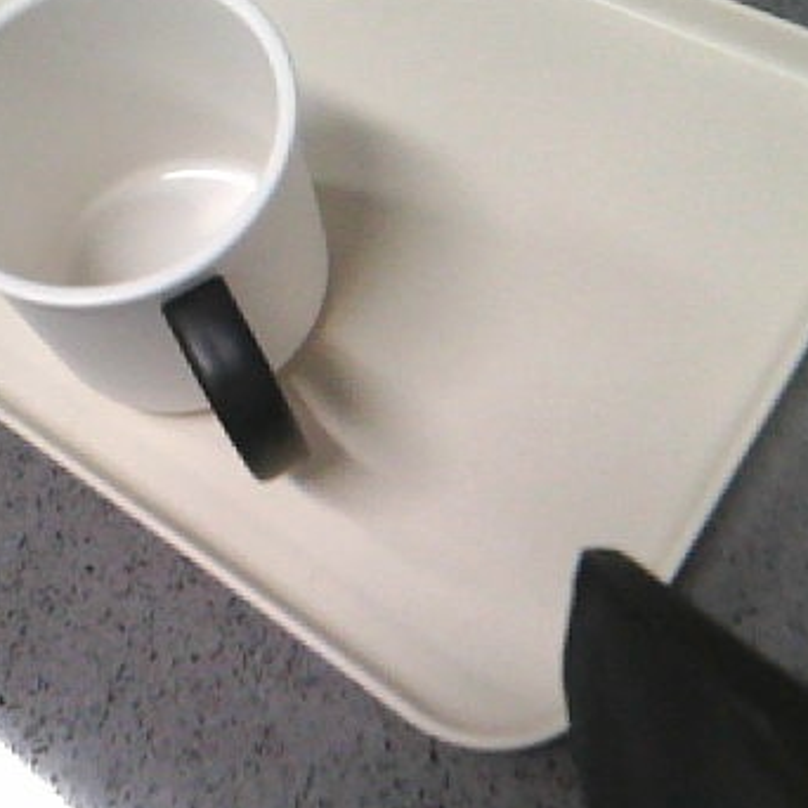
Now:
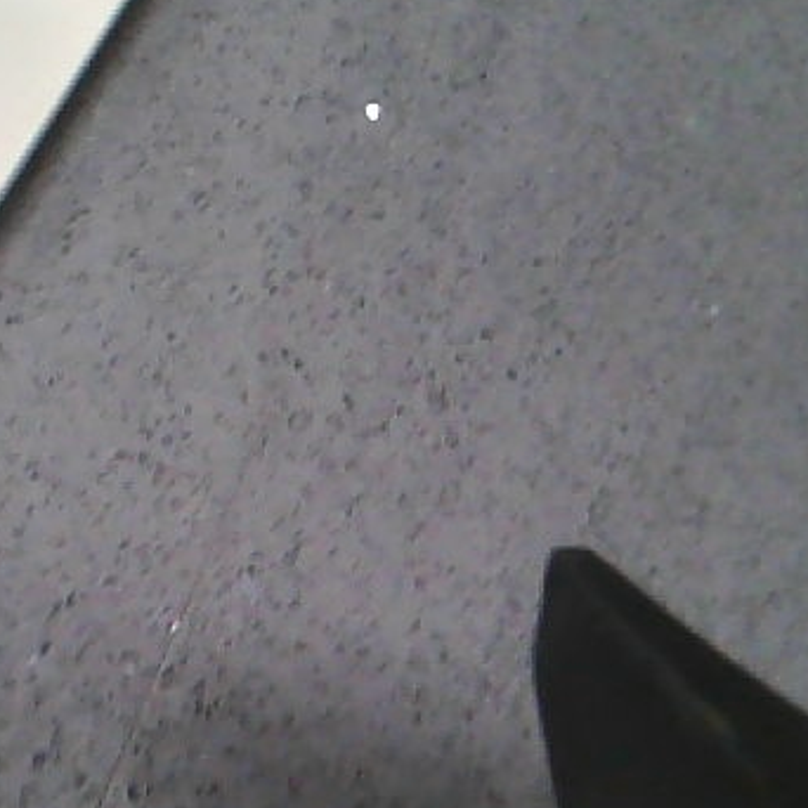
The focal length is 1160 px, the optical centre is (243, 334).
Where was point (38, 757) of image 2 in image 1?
out of view
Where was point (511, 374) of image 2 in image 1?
out of view
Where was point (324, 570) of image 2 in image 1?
out of view
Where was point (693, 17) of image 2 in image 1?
out of view
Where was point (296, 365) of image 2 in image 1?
out of view
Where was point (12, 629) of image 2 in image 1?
out of view
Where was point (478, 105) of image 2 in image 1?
out of view
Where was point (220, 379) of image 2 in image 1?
out of view
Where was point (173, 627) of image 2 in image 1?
out of view
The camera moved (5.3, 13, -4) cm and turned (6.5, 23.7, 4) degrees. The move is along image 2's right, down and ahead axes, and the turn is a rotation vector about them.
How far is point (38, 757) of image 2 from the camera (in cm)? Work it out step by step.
In image 1: out of view, so can't triangulate
Estimated depth ≈ 26.4 cm
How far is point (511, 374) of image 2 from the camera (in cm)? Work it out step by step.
In image 1: out of view, so can't triangulate
Estimated depth ≈ 33.1 cm
